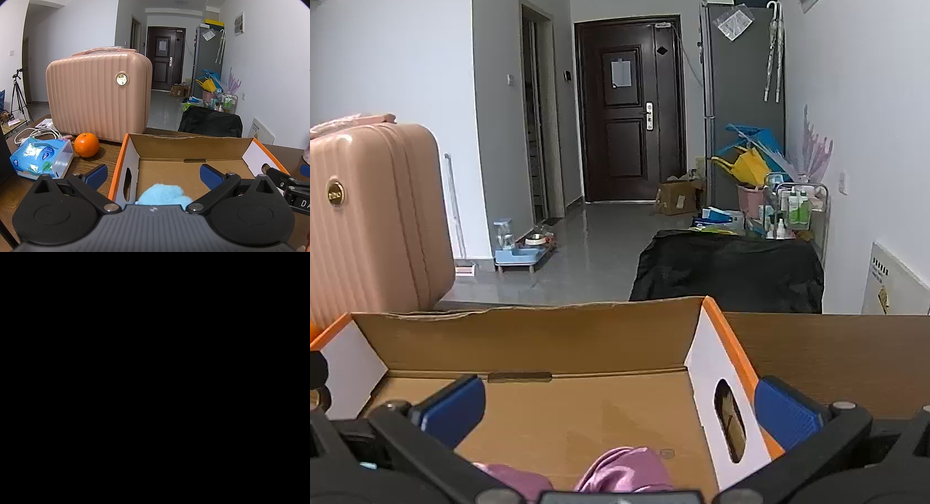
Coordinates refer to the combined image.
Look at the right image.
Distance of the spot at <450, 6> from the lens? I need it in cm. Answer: 225.3
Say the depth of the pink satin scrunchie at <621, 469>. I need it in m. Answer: 0.185
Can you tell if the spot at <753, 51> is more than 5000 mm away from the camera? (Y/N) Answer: N
